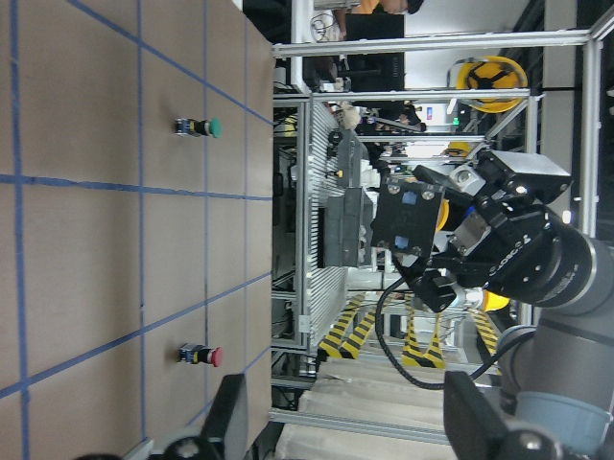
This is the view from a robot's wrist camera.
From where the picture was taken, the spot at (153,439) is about 30.3 inches away.
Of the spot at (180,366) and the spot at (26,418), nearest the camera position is the spot at (26,418).
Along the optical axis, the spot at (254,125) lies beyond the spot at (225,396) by 42.4 inches.
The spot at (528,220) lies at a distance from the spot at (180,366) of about 28.6 inches.
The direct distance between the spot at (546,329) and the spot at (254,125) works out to 37.4 inches.
